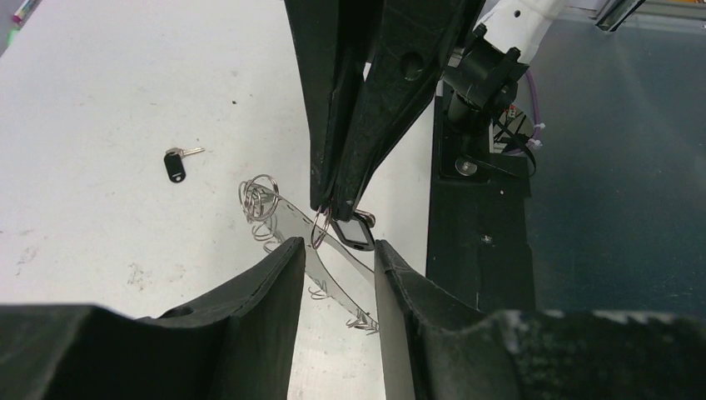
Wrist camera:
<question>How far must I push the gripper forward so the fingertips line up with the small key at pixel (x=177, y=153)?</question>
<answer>roughly 29.1 centimetres</answer>
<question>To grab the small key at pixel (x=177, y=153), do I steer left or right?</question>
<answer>left</answer>
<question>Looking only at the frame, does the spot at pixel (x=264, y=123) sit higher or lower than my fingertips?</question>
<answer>higher</answer>
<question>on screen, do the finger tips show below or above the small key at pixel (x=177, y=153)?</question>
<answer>below</answer>
